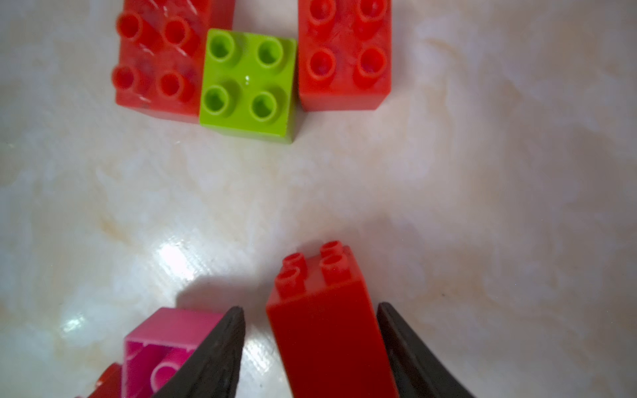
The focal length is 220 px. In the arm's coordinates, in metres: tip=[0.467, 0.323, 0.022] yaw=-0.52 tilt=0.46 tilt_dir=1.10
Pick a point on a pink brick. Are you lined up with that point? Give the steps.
Pink brick: at (162, 345)
Going straight down, the gripper lands at: (311, 310)
Error right in the image: about -0.058 m
Error up in the image: about -0.007 m
Image right, in the arm's axes = (cos(yaw), sin(yaw)) = (cos(-0.52), sin(-0.52)) = (0.868, -0.497)
Image up, in the arm's axes = (-sin(yaw), cos(yaw)) = (0.497, 0.868)
Move = error right * image right + error up * image up = -0.058 * (0.868, -0.497) + (-0.007) * (0.497, 0.868) = (-0.054, 0.023) m
New position = tip + move = (0.467, 0.323) + (-0.054, 0.023) = (0.413, 0.346) m
Length of the move = sqrt((-0.054)^2 + 0.023^2) = 0.059 m
Lined up (within 0.02 m)? 0.059 >= 0.02, so no
